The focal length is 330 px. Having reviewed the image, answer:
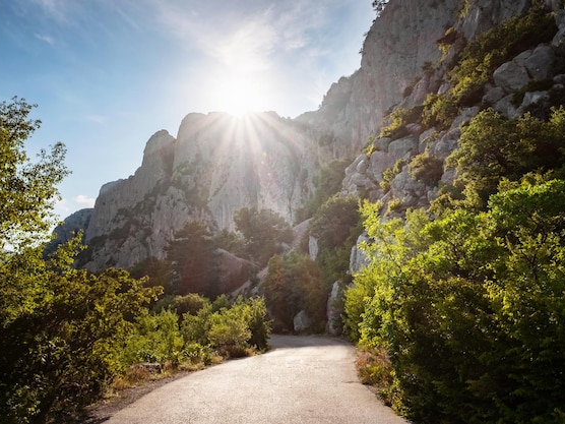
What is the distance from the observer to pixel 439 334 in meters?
6.86

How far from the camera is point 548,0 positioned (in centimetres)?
2968

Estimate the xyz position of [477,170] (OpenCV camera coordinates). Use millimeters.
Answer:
(10974, -2344, 18468)

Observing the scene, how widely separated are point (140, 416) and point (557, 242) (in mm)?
9927

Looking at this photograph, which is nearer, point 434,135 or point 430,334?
point 430,334

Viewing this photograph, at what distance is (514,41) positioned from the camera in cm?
2888

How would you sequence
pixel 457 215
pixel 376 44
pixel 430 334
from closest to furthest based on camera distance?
pixel 430 334 < pixel 457 215 < pixel 376 44

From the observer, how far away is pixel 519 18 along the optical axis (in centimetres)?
3067

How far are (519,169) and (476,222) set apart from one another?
12.0m

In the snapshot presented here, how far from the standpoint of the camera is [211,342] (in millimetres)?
20385

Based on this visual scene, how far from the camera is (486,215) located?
8.87 meters

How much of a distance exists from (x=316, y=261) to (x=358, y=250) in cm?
1096

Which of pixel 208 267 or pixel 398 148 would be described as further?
pixel 208 267

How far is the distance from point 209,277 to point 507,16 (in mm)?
47546

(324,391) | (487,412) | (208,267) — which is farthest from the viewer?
(208,267)

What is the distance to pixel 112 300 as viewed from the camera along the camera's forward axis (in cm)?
822

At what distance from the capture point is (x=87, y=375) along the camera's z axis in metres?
8.00

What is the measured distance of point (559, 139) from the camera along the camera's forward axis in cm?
1652

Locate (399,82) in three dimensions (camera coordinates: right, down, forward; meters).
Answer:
(20.80, -22.82, 58.18)

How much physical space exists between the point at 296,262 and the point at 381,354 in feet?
95.3

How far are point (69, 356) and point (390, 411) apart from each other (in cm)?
748

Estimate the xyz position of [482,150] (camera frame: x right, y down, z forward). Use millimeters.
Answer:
(11251, -3429, 18449)

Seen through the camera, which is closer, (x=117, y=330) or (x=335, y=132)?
(x=117, y=330)
